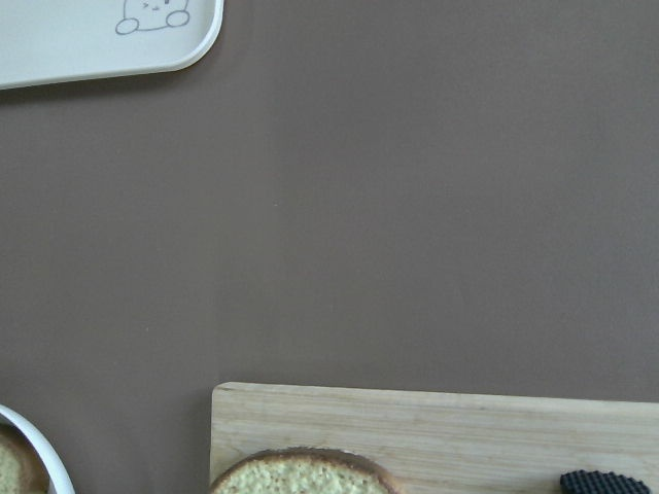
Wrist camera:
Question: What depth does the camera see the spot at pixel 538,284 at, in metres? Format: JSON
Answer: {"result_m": 0.248}

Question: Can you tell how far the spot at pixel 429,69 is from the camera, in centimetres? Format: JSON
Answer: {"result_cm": 27.8}

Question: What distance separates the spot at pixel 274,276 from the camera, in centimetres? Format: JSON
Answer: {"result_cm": 28.7}

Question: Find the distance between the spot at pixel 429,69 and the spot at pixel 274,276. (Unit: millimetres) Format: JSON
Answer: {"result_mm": 153}

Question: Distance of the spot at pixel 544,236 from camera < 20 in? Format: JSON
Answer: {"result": true}

